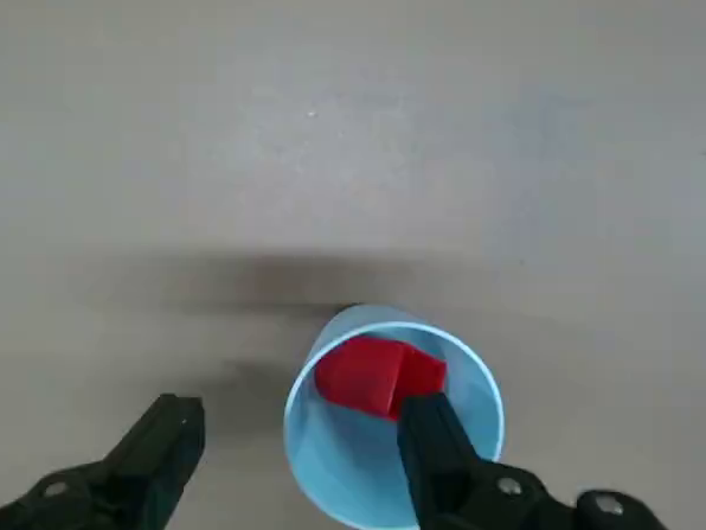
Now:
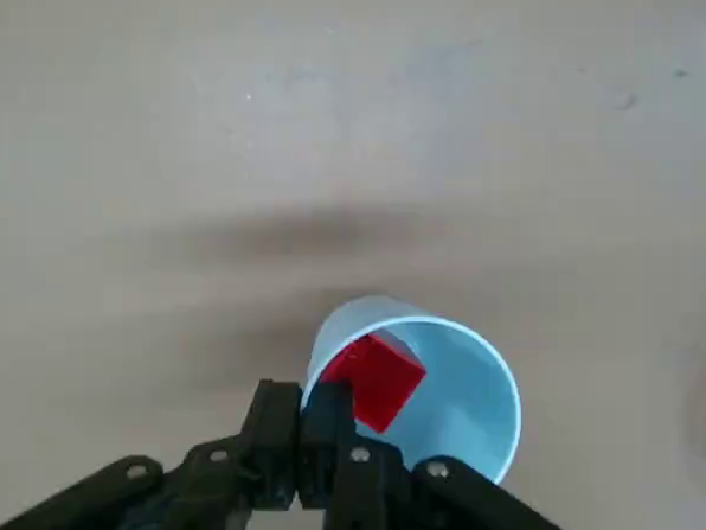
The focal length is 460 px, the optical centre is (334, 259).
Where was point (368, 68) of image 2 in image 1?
[460, 109]
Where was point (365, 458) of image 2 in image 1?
on the gripper
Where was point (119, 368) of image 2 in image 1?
[84, 415]
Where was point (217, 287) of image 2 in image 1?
[229, 335]
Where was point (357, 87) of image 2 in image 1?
[443, 128]
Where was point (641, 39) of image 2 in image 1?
out of view
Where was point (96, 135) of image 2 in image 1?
[122, 127]
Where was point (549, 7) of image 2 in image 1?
[676, 79]
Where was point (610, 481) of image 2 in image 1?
out of view
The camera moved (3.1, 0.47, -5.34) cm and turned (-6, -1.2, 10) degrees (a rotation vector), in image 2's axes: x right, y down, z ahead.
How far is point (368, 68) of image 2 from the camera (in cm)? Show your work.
Match in image 1: (460, 109)
Lens distortion: small
Without the rotation = (460, 109) rotated by (6, 1.2, -10) degrees = (442, 31)
Disparity in x = 442 − 368 = 74 px
Pixels from centre = 442 − 334 = 108 px
Depth = (focal length × move right − pixels from centre × move ahead) / disparity = (460 × 3.1 − 108 × (-5.34)) / 74 = (1426 − (-576.72)) / 74 = 2002.72 / 74 = 27.1 cm
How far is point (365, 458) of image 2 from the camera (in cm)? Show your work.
Match in image 1: it moves with the camera, so can't triangulate
Depth by eye ≈ 10.0 cm
